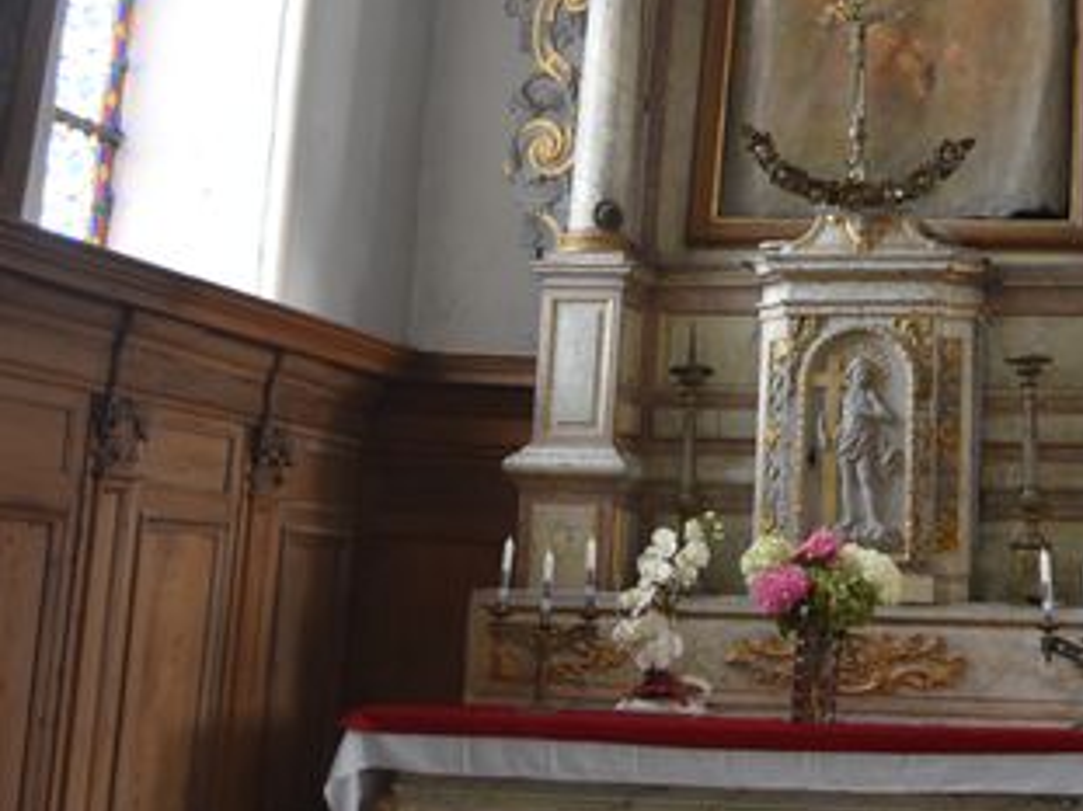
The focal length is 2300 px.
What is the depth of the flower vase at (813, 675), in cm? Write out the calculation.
Edge pixels: (819, 630), (808, 723)
Physical size ≈ 29.0 cm
Size in pixels = √((819 − 808)² + (723 − 630)²) = 94 px
Distance from the camera = focal length × physical size ÷ size in pixels = 2300 × 29.0 ÷ 94 = 709.6 cm
